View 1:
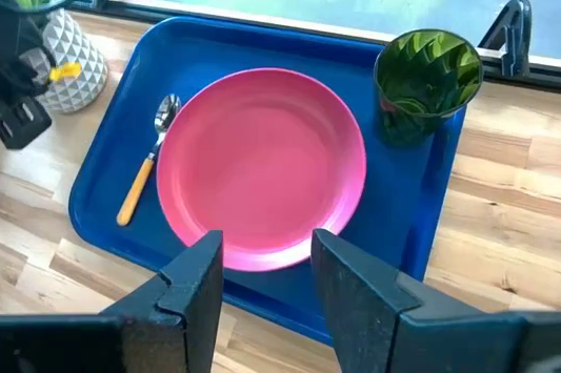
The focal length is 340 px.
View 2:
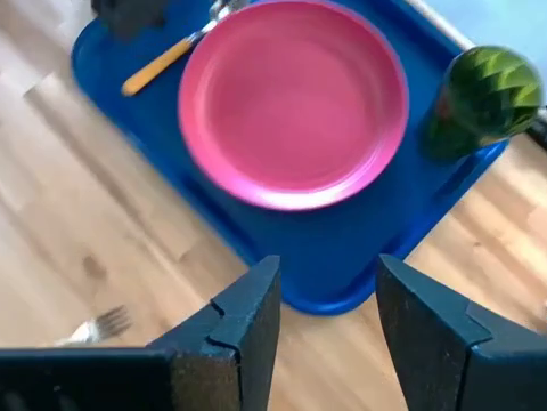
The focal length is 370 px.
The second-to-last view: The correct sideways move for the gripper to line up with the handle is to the left.
